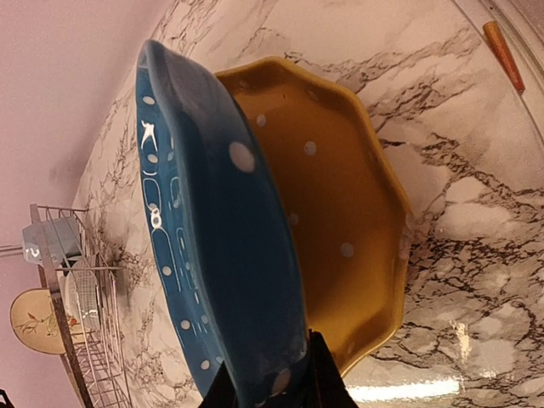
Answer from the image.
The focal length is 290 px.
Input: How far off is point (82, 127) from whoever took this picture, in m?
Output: 0.413
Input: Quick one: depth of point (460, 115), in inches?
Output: 4.0
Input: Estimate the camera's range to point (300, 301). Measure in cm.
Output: 6.7
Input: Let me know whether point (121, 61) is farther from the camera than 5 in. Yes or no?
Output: Yes
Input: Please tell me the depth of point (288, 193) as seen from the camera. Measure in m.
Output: 0.154
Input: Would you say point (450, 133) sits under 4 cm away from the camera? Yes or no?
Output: No
